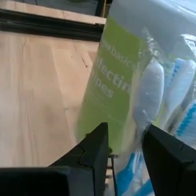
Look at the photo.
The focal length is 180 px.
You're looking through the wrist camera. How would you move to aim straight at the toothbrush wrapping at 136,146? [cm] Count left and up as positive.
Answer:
(-0.5, -0.8)
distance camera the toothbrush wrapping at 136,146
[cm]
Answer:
10.5
